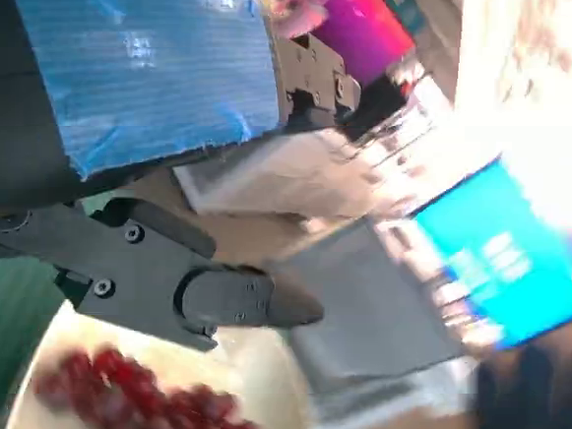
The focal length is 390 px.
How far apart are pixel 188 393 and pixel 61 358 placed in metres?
0.086

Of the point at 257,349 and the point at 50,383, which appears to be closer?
the point at 50,383

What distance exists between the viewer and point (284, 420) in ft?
1.064

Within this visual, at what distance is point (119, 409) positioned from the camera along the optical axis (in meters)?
0.230

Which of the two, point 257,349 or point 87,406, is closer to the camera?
point 87,406

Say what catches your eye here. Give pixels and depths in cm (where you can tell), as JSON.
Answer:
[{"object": "grapes", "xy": [139, 402], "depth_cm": 23.7}, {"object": "plate", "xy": [45, 339]}]

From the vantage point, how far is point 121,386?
242 millimetres

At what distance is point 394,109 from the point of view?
2.065 m

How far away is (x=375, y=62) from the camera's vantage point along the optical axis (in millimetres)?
1990

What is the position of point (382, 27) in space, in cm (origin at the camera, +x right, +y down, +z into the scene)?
(49.9, -97.0, 200.2)

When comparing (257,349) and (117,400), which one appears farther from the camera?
(257,349)

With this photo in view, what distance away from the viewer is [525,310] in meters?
1.136

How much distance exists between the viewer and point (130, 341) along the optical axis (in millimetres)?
286

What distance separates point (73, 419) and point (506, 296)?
1.231 m

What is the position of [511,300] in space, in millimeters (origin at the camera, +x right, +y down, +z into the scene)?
(683, 261, 1148)

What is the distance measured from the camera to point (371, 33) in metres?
1.990

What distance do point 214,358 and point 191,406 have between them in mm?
89

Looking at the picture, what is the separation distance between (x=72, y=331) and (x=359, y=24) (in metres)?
2.105
